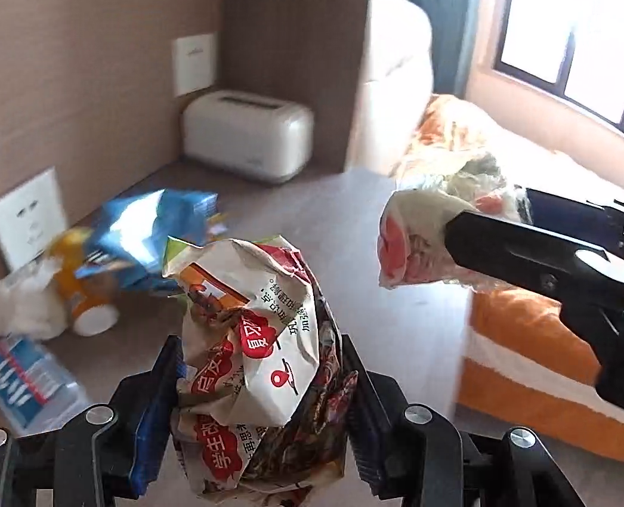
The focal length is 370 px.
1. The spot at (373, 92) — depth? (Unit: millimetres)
~753 millimetres
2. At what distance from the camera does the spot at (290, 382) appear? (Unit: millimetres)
~76 millimetres
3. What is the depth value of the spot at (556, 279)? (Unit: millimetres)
~85 millimetres
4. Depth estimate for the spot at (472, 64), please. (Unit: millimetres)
~2022 millimetres
